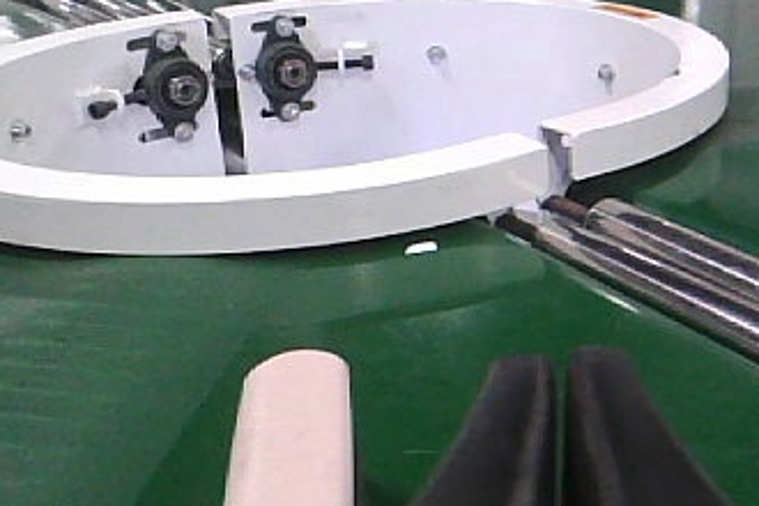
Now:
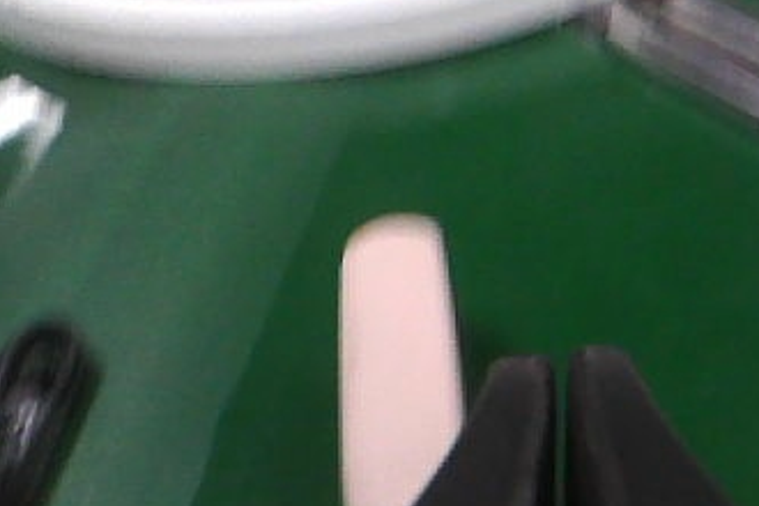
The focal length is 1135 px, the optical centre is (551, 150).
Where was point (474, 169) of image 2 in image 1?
[394, 340]
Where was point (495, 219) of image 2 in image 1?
[411, 385]
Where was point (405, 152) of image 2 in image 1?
[324, 325]
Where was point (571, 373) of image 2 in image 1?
on the gripper
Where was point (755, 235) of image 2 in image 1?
[679, 405]
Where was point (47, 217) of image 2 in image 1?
out of view
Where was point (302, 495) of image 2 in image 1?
out of view
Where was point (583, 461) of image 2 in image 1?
on the gripper
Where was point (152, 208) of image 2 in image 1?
[50, 367]
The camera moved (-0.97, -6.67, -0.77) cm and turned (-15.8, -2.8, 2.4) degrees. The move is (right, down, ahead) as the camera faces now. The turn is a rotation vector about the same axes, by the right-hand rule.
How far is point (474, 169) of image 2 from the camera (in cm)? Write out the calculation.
Same point in image 1: (394, 340)
Lens distortion: small
Without the rotation = (394, 340) rotated by (15.8, 2.8, -2.4) degrees = (453, 30)
Disparity in y = 30 - 169 = -139 px
Pixels from centre = 30 - 150 = -120 px
Depth = (focal length * move down - pixels from centre * move ahead) / disparity = (1135 * (-6.67) - (-120) * (-0.77)) / (-139) = (-7570.45 - 92.4) / (-139) = -7662.85 / (-139) = 55.1 cm
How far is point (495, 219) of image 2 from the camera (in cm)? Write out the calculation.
Same point in image 1: (411, 385)
Lens distortion: small
Without the rotation = (411, 385) rotated by (15.8, 2.8, -2.4) degrees = (473, 73)
Disparity in y = 73 - 219 = -146 px
Pixels from centre = 73 - 150 = -77 px
Depth = (focal length * move down - pixels from centre * move ahead) / disparity = (1135 * (-6.67) - (-77) * (-0.77)) / (-146) = (-7570.45 - 59.29) / (-146) = -7629.74 / (-146) = 52.3 cm
